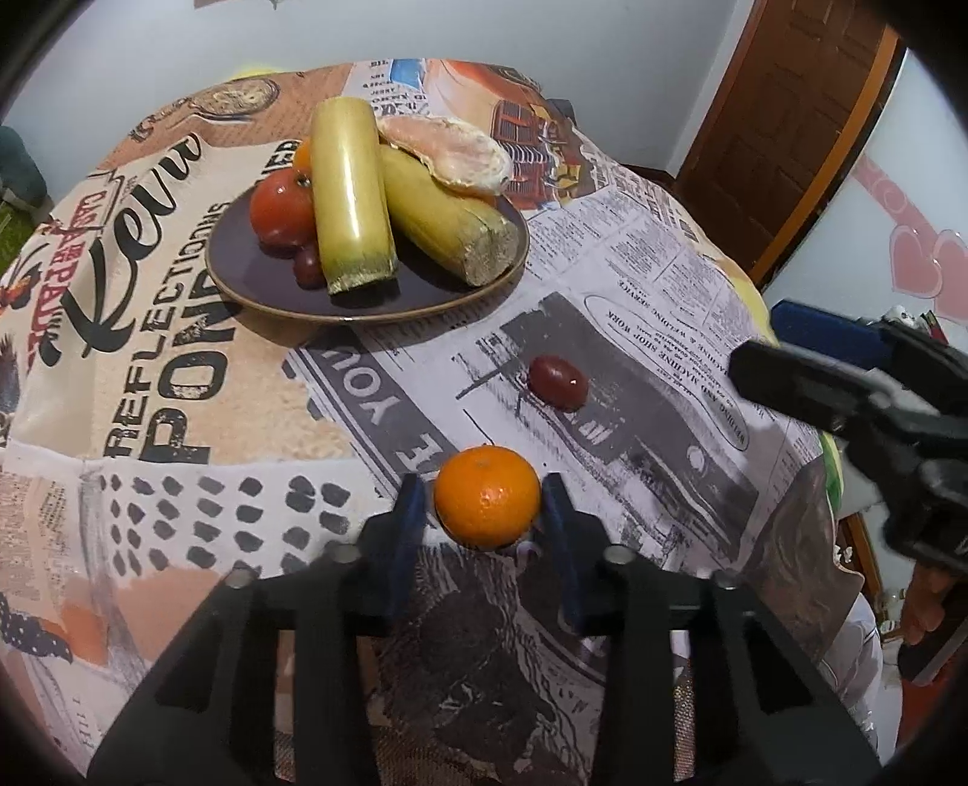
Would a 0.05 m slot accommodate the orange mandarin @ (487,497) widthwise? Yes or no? Yes
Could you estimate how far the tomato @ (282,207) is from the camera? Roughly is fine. 15 cm
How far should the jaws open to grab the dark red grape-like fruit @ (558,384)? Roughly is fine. 3 cm
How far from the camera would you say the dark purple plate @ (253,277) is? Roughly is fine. 16 cm
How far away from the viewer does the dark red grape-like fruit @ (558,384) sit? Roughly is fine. 16 cm
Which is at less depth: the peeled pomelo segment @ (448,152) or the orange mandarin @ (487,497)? The orange mandarin
